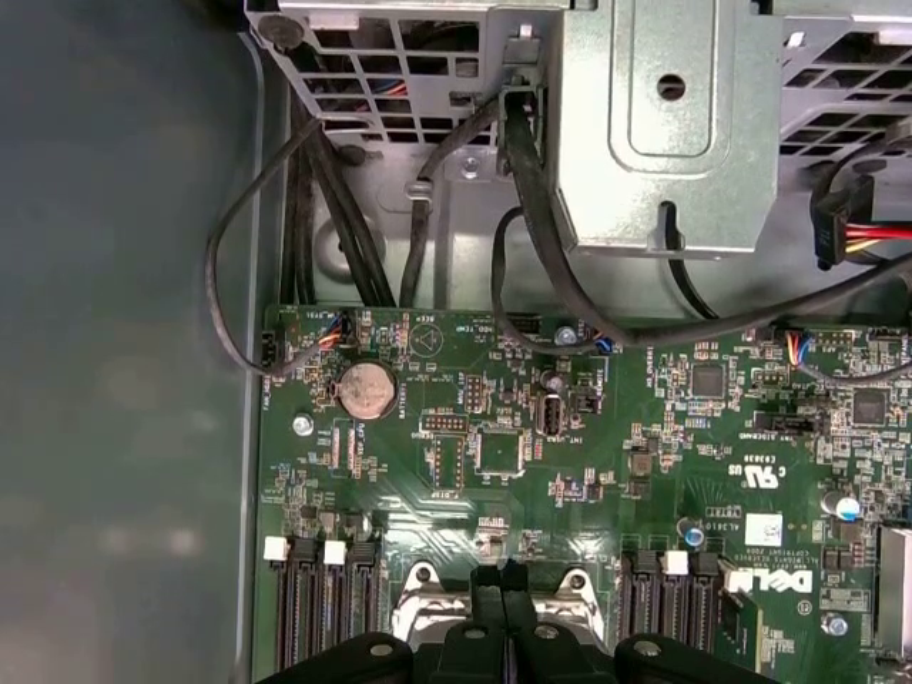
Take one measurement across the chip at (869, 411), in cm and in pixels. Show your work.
Real span ≈ 1.3 cm
Endpoints: (869, 389), (869, 425)
Span in pixels = 425 - 389 = 36 px
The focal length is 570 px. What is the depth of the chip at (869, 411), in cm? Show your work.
Distance from the camera = focal length × real span / span in pixels = 570 × 1.3 / 36 = 20.6 cm
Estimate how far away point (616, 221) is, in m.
0.12
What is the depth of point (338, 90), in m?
0.17
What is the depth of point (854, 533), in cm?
19.7
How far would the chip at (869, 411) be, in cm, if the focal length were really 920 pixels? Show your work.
Distance from the camera = focal length × real span / span in pixels = 920 × 1.3 / 36 = 33.2 cm
